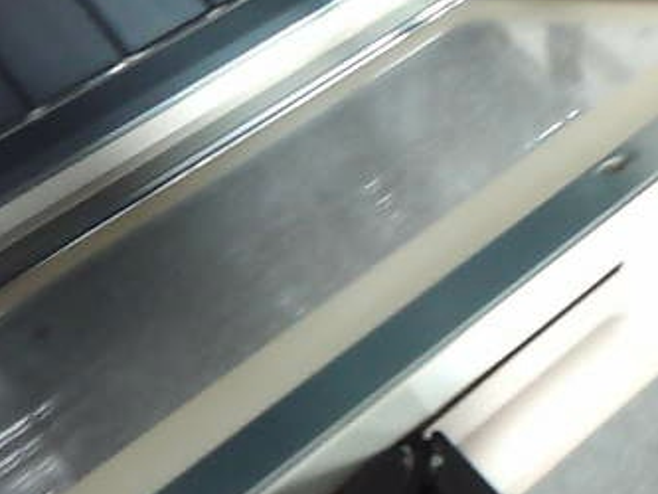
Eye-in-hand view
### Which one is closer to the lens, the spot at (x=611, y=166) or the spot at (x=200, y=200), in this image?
the spot at (x=611, y=166)

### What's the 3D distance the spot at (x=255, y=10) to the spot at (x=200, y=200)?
6.2 cm

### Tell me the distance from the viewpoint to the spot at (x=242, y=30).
28.8 cm

